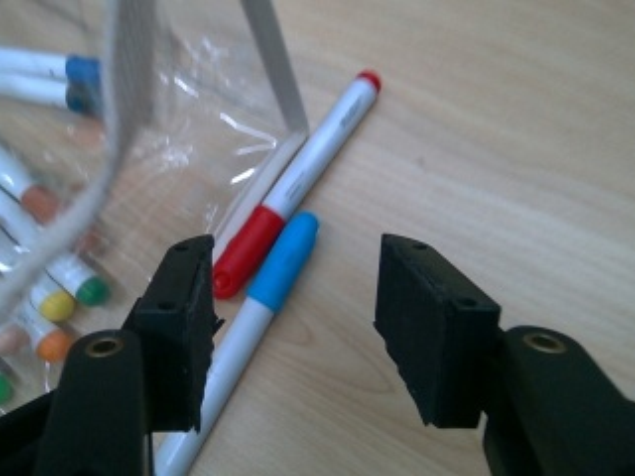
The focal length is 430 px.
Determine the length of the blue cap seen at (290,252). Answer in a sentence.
The longest measurement of the blue cap seen at (290,252) is around 1.8 inches.
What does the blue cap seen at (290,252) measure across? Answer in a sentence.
The blue cap seen at (290,252) has a width of 0.6 inches.
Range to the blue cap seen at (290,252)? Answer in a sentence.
The picture puts the blue cap seen at (290,252) at a depth of 7.6 inches.
